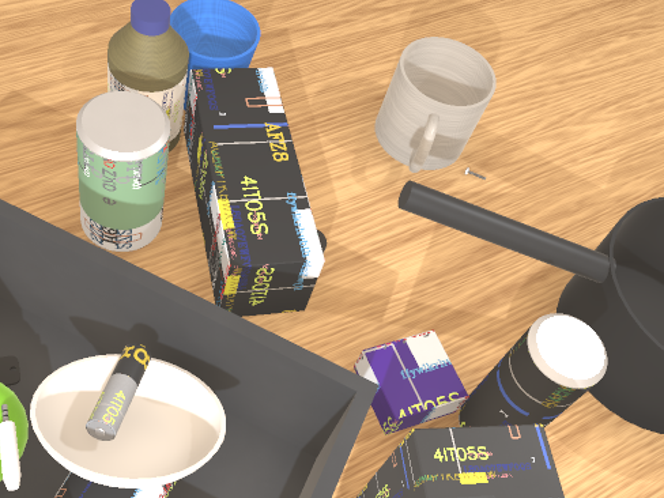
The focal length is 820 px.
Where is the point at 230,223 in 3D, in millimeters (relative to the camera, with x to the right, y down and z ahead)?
(-74, -18, 598)

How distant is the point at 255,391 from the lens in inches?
21.68

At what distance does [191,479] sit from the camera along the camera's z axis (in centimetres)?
56.1

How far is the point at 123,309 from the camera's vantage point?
0.538 meters

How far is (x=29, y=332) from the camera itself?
59.3 cm

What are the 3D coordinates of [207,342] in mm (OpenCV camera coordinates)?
(-81, 60, 525)

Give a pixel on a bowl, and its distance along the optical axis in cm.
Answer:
(148, 433), 49.7 cm

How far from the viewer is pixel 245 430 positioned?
0.590 metres

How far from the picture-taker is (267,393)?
0.546 metres

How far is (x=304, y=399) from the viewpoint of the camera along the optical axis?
1.744ft

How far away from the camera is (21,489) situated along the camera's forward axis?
0.530m
